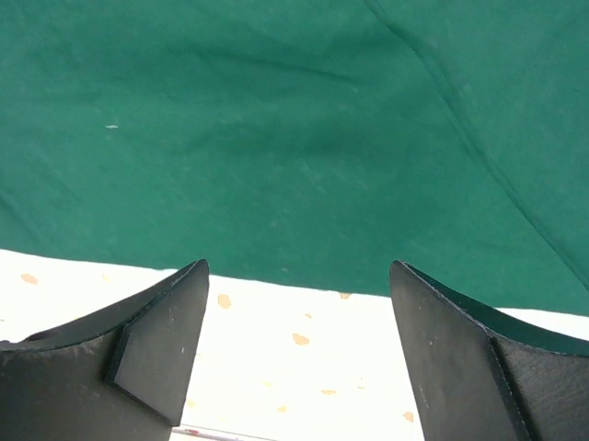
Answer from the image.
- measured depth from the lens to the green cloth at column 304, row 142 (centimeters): 23
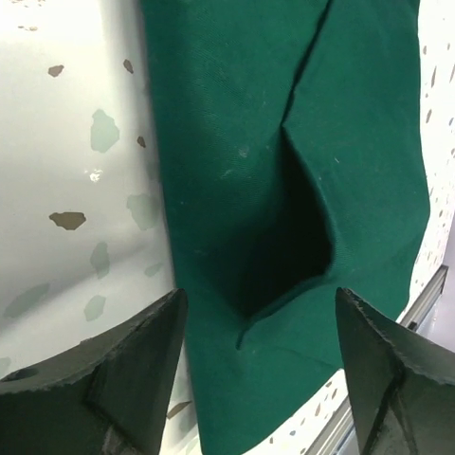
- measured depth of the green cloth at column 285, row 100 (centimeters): 19
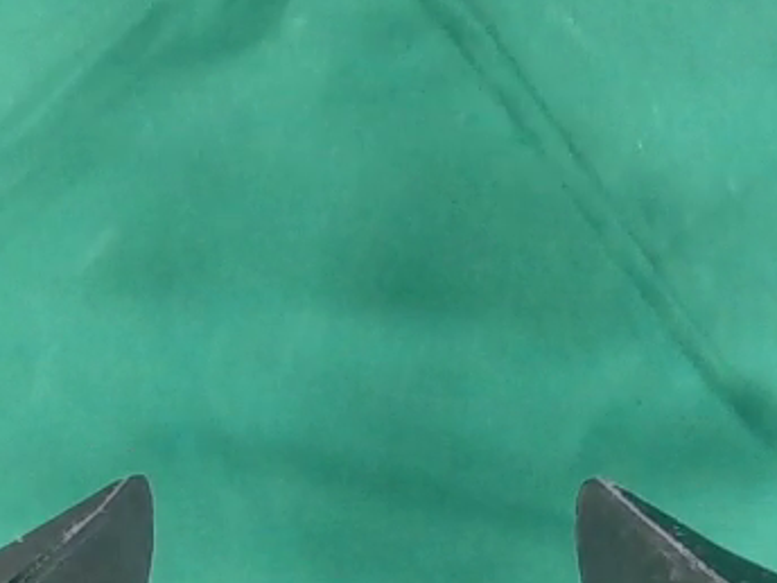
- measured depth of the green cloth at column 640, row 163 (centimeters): 18
